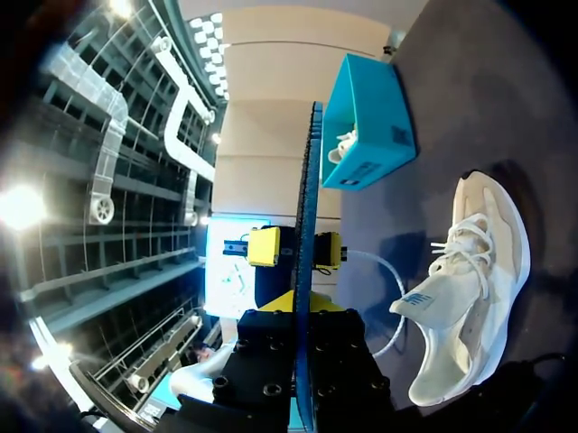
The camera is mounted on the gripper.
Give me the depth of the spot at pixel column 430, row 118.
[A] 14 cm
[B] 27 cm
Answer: [B] 27 cm
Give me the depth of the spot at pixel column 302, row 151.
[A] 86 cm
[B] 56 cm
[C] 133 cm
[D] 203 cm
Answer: [D] 203 cm
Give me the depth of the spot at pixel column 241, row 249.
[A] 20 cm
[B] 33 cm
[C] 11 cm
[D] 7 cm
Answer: [A] 20 cm
